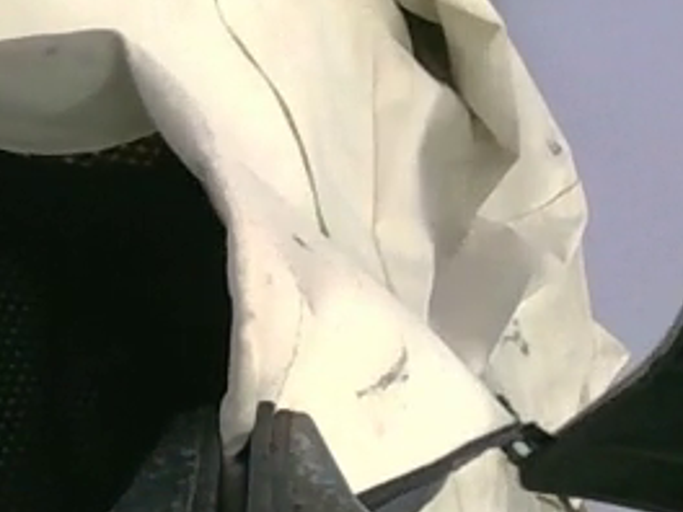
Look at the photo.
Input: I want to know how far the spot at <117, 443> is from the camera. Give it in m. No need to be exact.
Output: 0.22 m.
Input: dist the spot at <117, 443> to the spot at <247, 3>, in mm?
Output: 145 mm.
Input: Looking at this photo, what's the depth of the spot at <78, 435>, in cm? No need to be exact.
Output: 20 cm.
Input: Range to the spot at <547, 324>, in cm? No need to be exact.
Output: 59 cm.
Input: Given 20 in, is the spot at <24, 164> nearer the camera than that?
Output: Yes.
